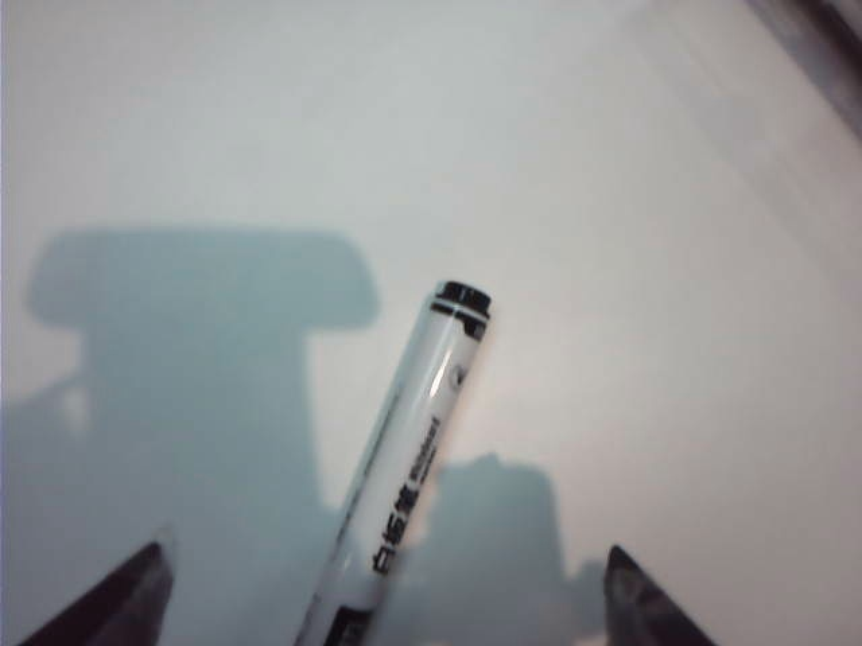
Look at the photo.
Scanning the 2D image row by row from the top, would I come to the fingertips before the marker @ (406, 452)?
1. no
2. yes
1

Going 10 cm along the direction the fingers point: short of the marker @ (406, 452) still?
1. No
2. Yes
1

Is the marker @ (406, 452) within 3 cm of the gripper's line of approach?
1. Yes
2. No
1

